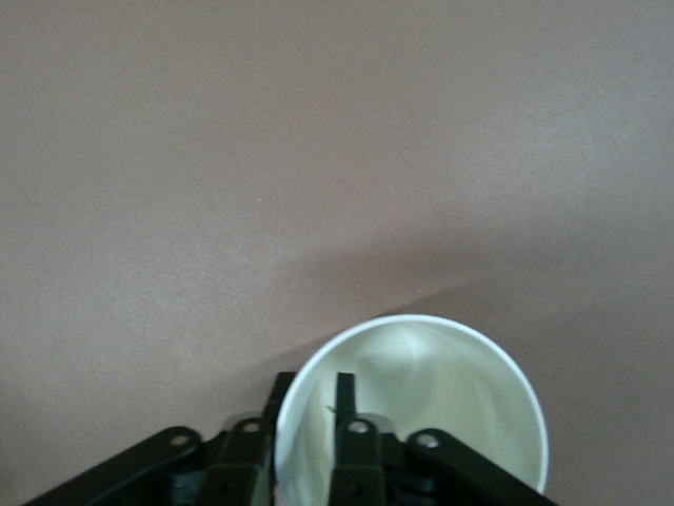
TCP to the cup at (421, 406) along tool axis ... 1.6 centimeters
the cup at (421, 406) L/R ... right
